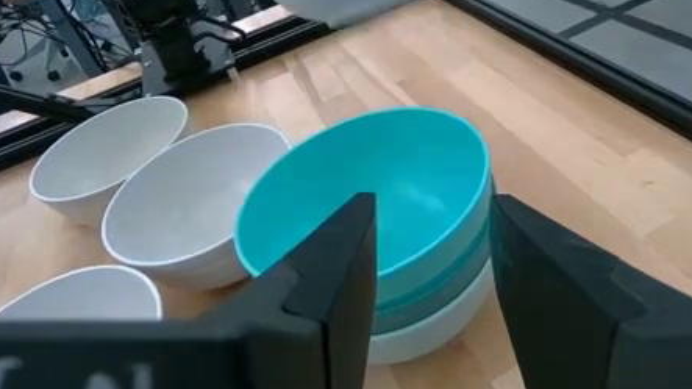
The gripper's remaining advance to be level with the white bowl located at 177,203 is 28.5 centimetres.
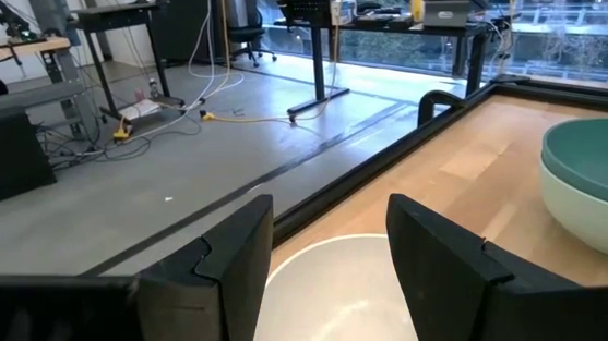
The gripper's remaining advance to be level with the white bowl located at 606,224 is 15.8 centimetres.
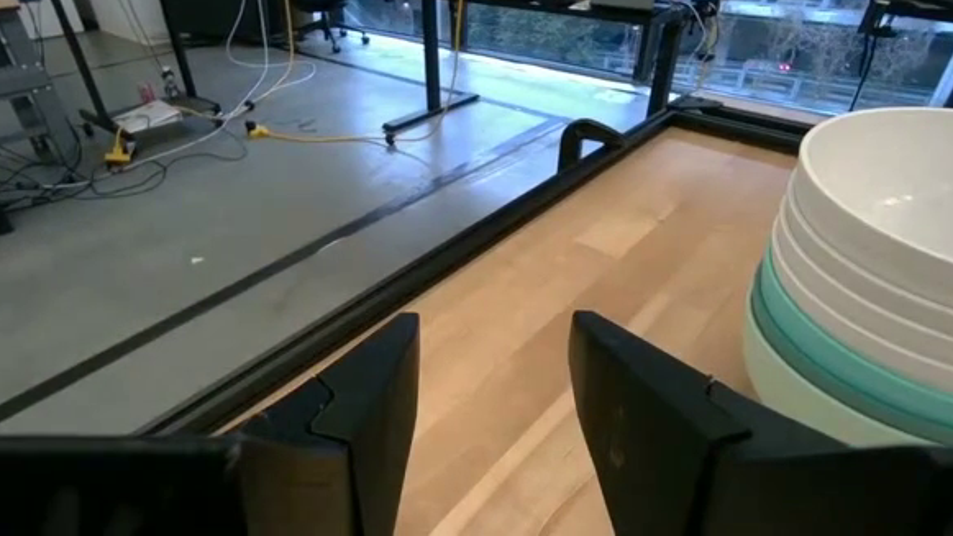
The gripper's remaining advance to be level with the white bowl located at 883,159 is 19.0 centimetres.
